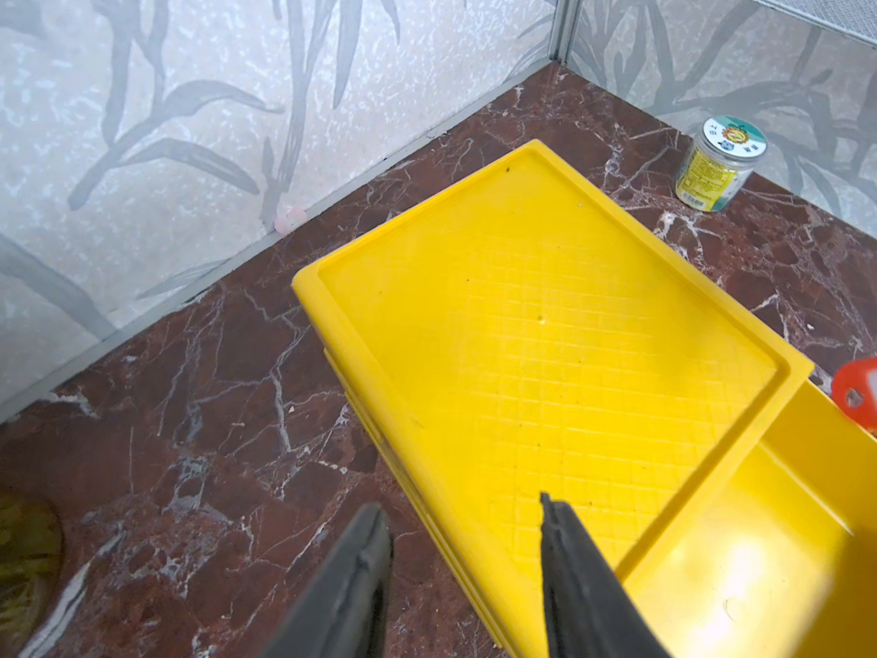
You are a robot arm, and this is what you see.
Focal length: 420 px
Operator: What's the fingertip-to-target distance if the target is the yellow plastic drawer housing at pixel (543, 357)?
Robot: 0.122 m
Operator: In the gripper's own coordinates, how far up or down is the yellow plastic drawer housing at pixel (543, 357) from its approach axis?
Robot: down by 0.036 m
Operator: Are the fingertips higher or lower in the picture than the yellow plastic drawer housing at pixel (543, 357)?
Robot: lower
